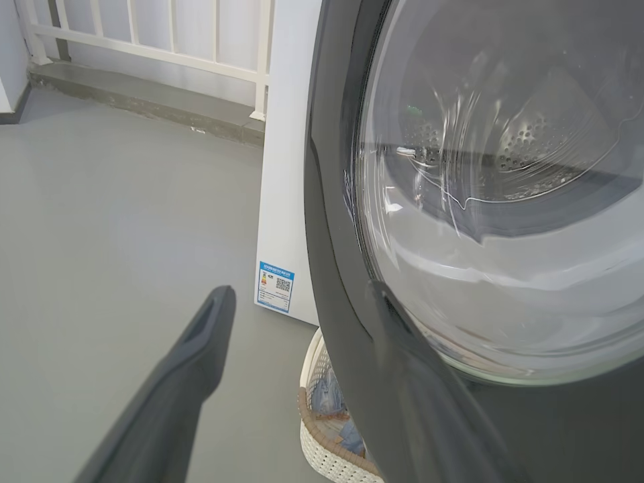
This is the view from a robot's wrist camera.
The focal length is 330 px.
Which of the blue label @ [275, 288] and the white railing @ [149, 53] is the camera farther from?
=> The white railing.
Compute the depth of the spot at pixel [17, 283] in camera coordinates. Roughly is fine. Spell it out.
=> Twenty-two inches.
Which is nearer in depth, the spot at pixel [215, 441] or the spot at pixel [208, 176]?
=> The spot at pixel [215, 441].
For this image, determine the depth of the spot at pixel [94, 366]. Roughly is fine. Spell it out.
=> Nineteen inches.
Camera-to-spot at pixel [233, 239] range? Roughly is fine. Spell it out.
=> Thirty inches.
